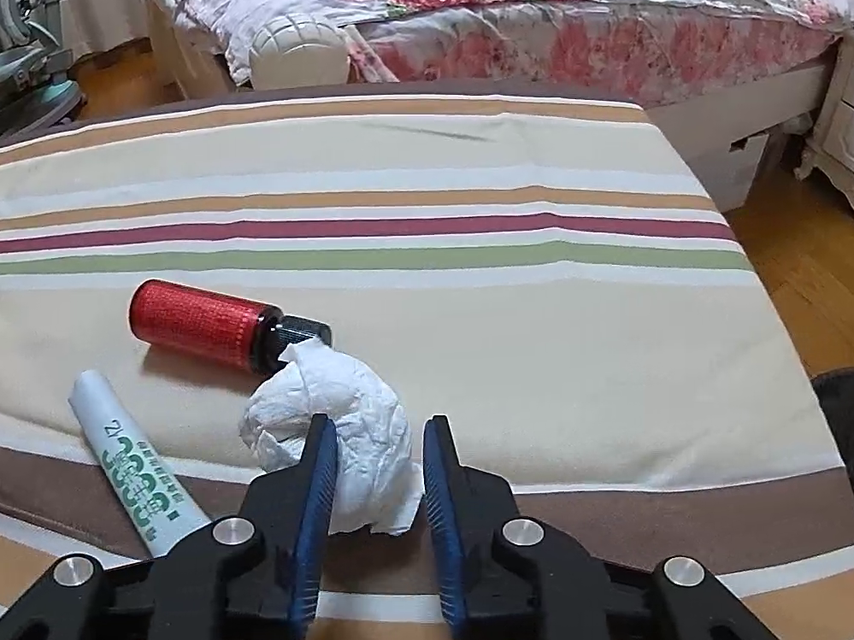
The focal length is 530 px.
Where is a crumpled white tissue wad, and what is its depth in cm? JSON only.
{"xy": [355, 408], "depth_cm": 12.5}
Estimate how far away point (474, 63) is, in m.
0.549
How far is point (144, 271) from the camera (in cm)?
21.5
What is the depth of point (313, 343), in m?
0.137
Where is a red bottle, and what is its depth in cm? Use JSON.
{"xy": [205, 320], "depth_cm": 16.8}
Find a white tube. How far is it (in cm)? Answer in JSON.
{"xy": [131, 460], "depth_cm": 13.9}
